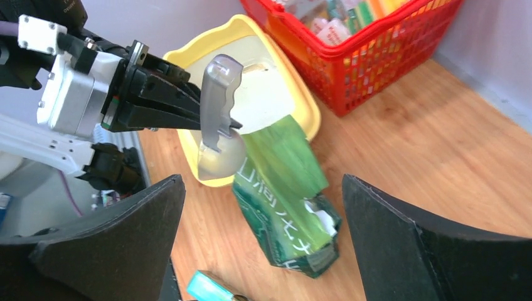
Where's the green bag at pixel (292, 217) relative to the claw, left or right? The green bag at pixel (292, 217) is positioned to the gripper's right.
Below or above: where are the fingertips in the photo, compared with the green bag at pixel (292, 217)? The fingertips appear above the green bag at pixel (292, 217) in the photo.
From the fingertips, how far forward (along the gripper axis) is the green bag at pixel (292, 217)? The green bag at pixel (292, 217) lies ahead of the gripper tips, along the gripper axis, by 6.4 cm.
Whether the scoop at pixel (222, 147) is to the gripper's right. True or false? false
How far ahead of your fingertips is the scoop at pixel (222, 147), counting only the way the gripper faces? The gripper's remaining advance to be level with the scoop at pixel (222, 147) is 9.5 cm.
